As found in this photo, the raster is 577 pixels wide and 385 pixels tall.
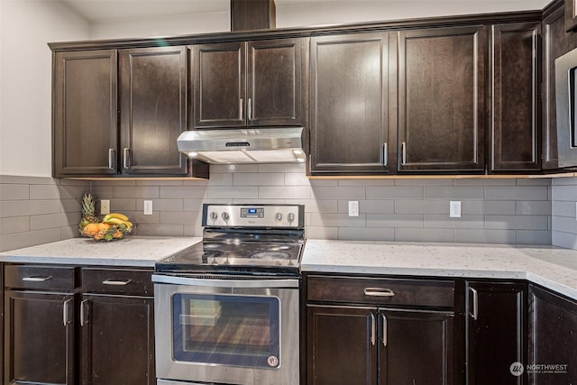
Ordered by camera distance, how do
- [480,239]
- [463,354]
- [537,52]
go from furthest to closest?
[480,239], [537,52], [463,354]

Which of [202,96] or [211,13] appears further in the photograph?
[211,13]

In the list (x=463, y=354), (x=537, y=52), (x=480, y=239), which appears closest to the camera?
(x=463, y=354)

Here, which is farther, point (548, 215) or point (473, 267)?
point (548, 215)

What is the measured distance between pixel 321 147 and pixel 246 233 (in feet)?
2.66

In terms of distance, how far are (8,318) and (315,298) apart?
5.73 feet

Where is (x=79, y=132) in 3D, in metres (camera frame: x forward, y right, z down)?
(2.12, -1.43, -0.41)

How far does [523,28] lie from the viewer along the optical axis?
1.74 meters

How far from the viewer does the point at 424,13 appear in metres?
2.17

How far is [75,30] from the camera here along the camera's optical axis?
2.34 meters

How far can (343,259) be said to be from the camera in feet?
5.44

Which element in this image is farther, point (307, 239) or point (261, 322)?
point (307, 239)

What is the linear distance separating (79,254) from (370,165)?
69.8 inches

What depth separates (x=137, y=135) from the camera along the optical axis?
2086 millimetres

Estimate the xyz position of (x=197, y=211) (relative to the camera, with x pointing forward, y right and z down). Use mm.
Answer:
(2354, -688, 144)

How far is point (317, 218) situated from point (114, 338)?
1.42m

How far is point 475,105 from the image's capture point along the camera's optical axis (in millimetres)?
1775

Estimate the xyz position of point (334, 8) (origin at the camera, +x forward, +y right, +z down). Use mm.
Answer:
(2252, 331, -1336)

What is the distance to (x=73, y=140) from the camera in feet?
6.99

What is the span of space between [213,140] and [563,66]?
1.69 m

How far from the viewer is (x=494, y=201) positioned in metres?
2.07

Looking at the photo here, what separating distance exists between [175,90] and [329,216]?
1350 mm

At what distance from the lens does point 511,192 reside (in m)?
2.05
